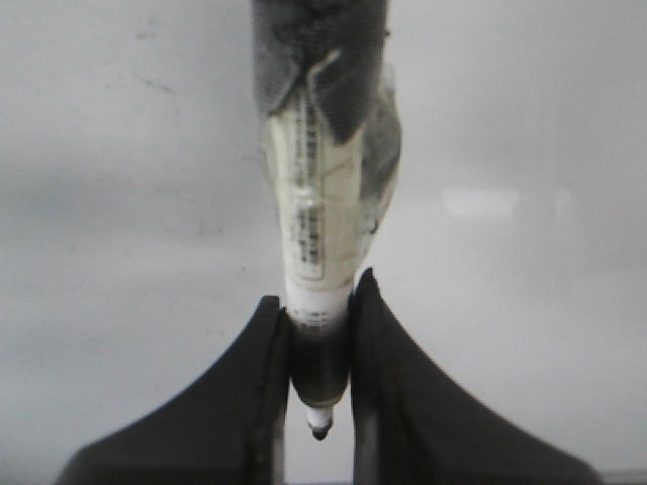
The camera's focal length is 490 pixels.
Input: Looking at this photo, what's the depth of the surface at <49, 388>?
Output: Estimated at 0.217 m.
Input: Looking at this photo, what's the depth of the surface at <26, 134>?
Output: Estimated at 0.131 m.
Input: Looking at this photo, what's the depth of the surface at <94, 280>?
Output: Estimated at 0.171 m.
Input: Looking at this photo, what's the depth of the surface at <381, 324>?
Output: Estimated at 0.095 m.
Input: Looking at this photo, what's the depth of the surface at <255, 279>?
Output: Estimated at 0.175 m.
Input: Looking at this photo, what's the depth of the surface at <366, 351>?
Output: Estimated at 0.092 m.
